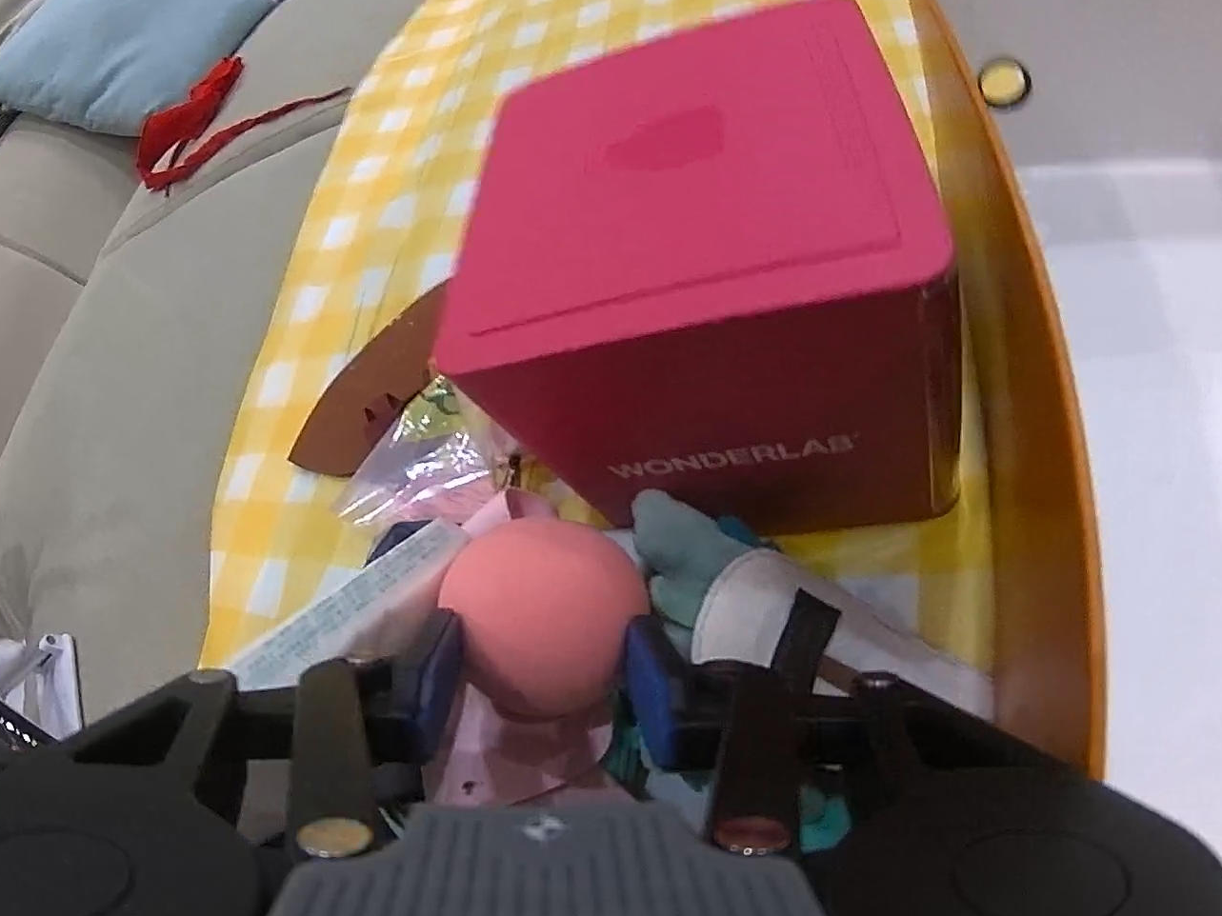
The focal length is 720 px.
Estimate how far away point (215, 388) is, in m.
0.465
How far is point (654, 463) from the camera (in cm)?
18.1
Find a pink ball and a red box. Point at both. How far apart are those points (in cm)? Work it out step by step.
Pink ball: pixel (544, 596), depth ≈ 15.1 cm
Red box: pixel (702, 291), depth ≈ 13.1 cm
Offset in the image plane ≈ 6.8 cm
Depth offset = 15.1 - 13.1 = 2.0 cm
Distance = √(offset in the image plane² + depth offset²) = √(6.8² + 2.0²) = 7.1 cm
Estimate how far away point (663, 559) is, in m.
0.186
